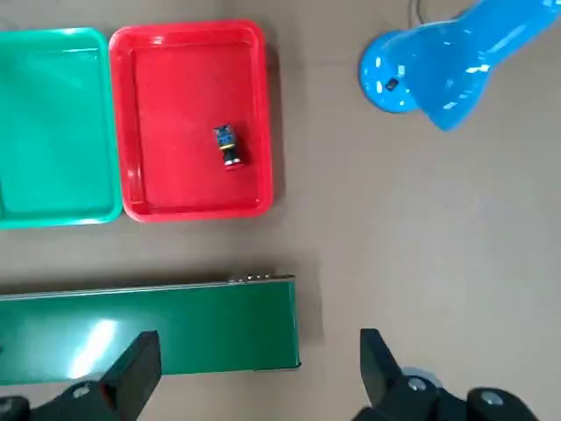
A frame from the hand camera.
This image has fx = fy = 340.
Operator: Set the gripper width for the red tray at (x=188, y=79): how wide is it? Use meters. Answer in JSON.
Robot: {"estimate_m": 0.262}
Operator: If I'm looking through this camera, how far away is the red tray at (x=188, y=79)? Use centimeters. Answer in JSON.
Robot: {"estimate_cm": 60.0}
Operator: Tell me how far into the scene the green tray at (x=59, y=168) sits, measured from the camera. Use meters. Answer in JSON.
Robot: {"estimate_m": 0.615}
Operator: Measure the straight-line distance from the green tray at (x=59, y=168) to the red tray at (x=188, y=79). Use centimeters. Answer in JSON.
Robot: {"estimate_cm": 28.7}
